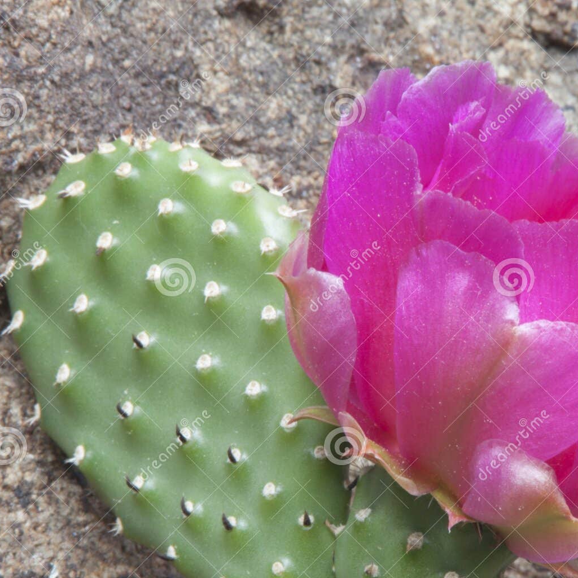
Q1. hey which is further back, the spiny cactus segment at pixel column 179, row 370 or the magenta petal at pixel column 372, row 249
Answer in a sentence.
A1. The spiny cactus segment is more distant.

